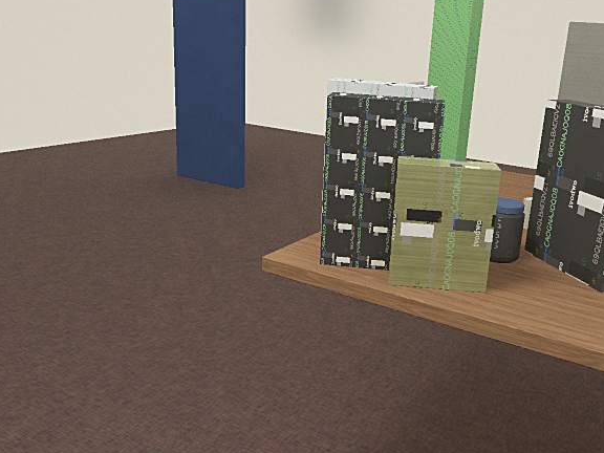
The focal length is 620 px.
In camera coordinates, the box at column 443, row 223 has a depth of 38.7 inches.
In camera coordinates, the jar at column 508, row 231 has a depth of 43.9 inches.
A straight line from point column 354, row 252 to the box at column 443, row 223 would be 7.1 inches long.
